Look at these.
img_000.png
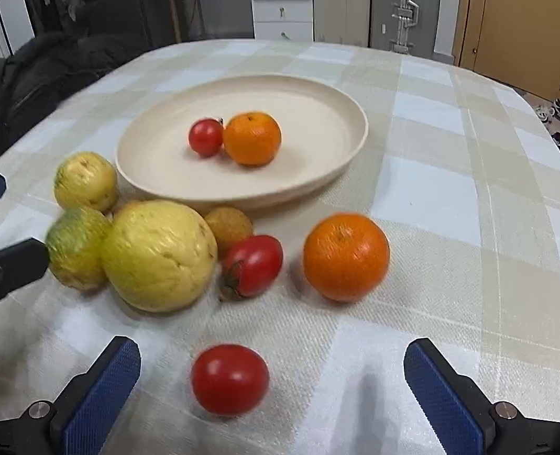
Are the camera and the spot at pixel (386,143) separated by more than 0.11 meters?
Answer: Yes.
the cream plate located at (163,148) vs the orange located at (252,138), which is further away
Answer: The cream plate.
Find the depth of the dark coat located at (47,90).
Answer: 0.602 meters.
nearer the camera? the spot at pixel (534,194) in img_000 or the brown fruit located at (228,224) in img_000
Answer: The brown fruit located at (228,224) in img_000.
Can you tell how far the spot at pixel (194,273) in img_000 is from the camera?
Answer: 0.137 meters.
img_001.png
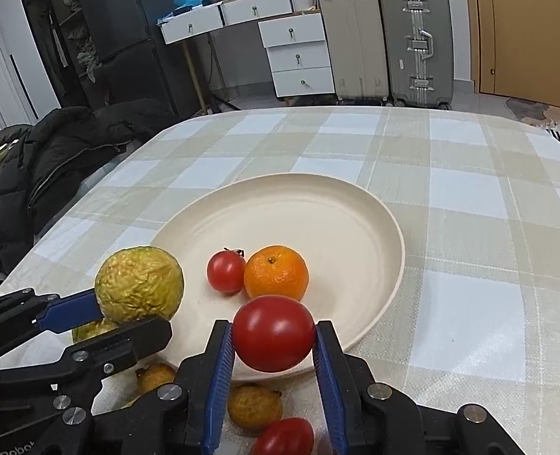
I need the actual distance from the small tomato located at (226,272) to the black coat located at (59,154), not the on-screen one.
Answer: 0.735 meters.
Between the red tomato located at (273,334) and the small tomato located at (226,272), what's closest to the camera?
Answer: The red tomato.
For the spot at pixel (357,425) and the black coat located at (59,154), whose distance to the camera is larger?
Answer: The black coat located at (59,154).
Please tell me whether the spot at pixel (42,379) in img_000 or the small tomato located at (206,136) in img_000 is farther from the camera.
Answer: The small tomato located at (206,136) in img_000.
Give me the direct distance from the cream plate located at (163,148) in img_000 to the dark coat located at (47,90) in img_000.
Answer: 0.651 meters.
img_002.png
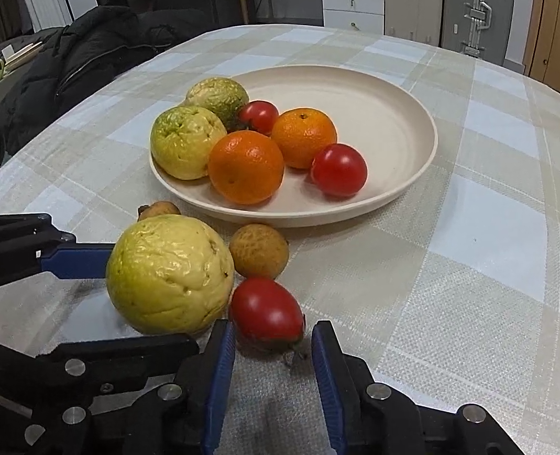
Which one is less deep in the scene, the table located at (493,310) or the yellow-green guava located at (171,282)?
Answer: The yellow-green guava.
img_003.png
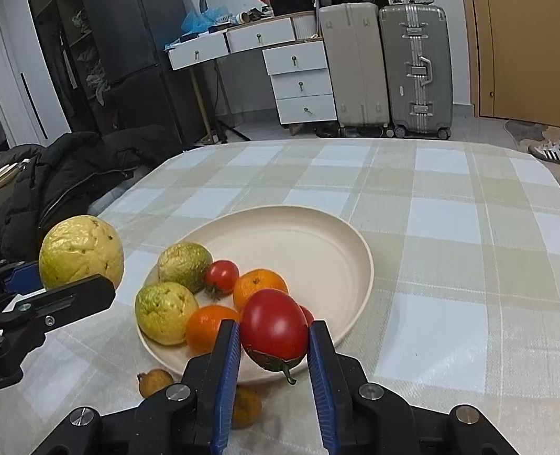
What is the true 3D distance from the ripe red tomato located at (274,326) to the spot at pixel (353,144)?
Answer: 0.463 meters.
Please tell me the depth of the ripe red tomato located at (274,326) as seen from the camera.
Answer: 0.112 meters.
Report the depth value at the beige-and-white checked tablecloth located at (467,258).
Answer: 0.256 meters.
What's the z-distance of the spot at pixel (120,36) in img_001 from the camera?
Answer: 2.147 meters.
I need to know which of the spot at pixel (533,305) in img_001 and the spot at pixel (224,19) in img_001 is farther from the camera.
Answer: The spot at pixel (224,19) in img_001.
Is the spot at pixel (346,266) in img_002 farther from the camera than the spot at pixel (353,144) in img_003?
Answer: No.
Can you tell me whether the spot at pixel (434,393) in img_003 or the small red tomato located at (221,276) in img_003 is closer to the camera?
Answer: The spot at pixel (434,393) in img_003.
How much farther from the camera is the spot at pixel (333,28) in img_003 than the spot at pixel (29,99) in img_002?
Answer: 1.283 meters.
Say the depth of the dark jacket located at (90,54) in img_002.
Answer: 0.616 meters.
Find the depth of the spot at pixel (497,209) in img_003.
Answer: 0.303 meters.
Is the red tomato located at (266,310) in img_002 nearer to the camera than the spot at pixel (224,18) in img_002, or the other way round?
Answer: The red tomato located at (266,310) in img_002.
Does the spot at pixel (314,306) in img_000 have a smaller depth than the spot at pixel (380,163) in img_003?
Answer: Yes.
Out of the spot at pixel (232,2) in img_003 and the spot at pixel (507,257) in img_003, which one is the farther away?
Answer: The spot at pixel (232,2) in img_003.
